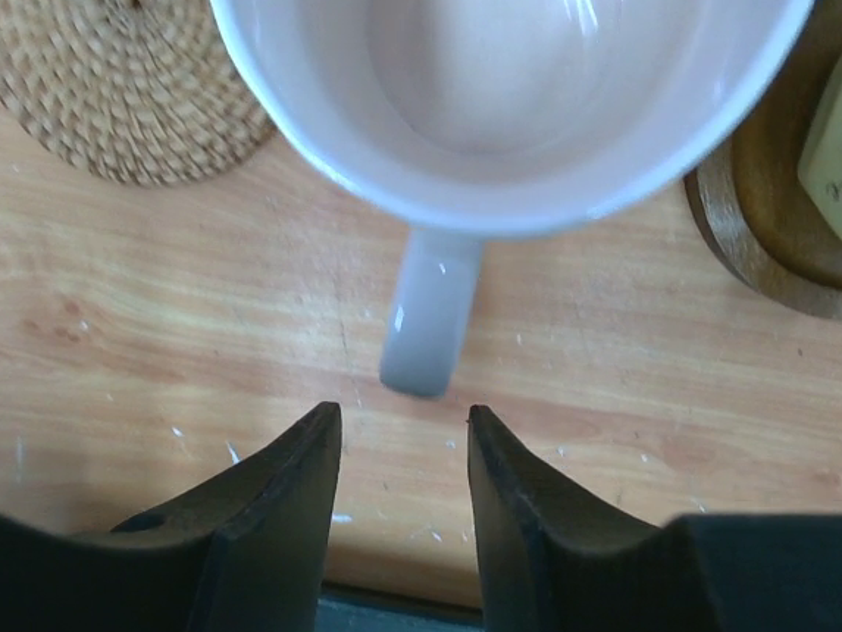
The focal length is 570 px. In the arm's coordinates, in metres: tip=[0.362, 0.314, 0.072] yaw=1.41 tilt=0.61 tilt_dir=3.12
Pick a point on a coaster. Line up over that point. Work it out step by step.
Coaster: pixel (127, 84)
Where the gripper would land: (423, 361)
Offset right in the image ≈ -0.091 m
Offset up in the image ≈ 0.089 m
Image right, in the arm's axes = (cos(yaw), sin(yaw)) = (cos(1.41), sin(1.41)) = (0.160, 0.987)
Image up, in the arm's axes = (-sin(yaw), cos(yaw)) = (-0.987, 0.160)
Move = offset right × image right + offset up × image up = -0.091 × (0.160, 0.987) + 0.089 × (-0.987, 0.160) = (-0.102, -0.076) m
Target = tip + move = (0.362, 0.314) + (-0.102, -0.076) = (0.260, 0.238) m
Length of the move = √((-0.102)² + (-0.076)²) = 0.127 m
Lined up before the move (within 0.02 m)? 0.127 ≥ 0.02, so no
